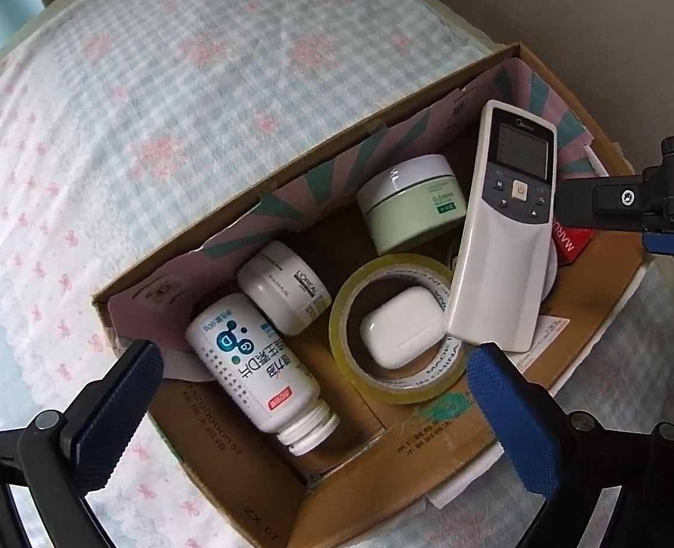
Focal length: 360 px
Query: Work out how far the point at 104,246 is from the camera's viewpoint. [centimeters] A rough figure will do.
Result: Depth: 26 cm.
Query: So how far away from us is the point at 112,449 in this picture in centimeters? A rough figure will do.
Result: Somewhere near 7 cm.
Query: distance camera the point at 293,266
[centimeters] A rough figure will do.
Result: About 21 cm.
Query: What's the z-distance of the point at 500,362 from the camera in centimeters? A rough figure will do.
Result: It's about 10 cm away.
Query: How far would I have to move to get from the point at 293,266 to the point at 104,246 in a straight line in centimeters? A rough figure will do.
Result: They're about 17 cm apart.
